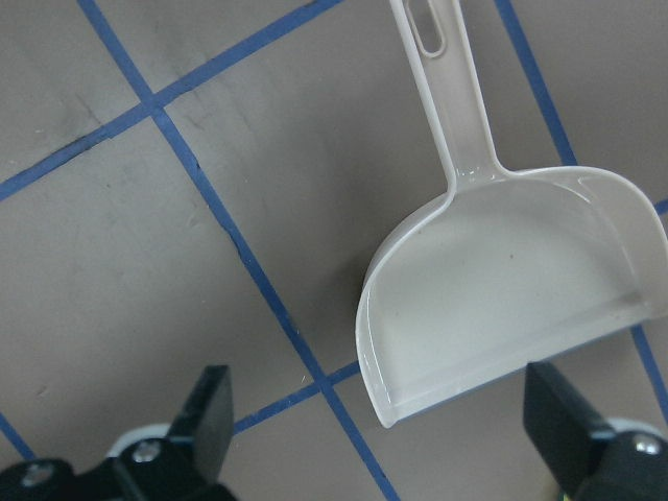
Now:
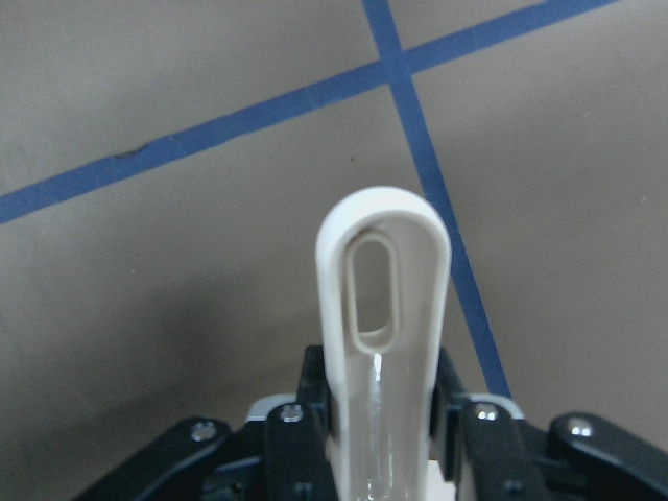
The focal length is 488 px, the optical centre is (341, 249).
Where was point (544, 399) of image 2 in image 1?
[592, 142]
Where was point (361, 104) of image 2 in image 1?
out of view
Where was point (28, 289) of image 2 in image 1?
[261, 99]
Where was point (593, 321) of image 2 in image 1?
[620, 82]
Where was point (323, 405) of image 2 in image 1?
on the gripper
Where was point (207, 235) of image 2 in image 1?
[362, 51]
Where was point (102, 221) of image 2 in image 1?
[301, 50]
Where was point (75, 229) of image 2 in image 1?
[285, 57]
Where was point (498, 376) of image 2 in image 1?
[558, 128]
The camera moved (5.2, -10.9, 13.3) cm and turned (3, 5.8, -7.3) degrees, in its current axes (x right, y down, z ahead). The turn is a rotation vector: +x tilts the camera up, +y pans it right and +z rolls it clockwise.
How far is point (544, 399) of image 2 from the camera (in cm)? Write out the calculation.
Match in image 1: (592, 142)
Lens distortion: small
Corrected for the turn = (592, 142) rotated by (-3, -5.8, 7.3) degrees = (540, 201)
Shift in y = 201 − 399 = -198 px
Pixels from centre = 201 − 249 = -48 px
Depth = (focal length × move down − pixels from centre × move ahead) ÷ shift = (488 × (-10.9) − (-48) × 13.3) ÷ (-198) = (-5319.2 − (-638.4)) ÷ (-198) = -4680.8 ÷ (-198) = 23.6 cm
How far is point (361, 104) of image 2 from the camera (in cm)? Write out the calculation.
Match in image 1: out of view, so can't triangulate
Depth ≈ 19.9 cm
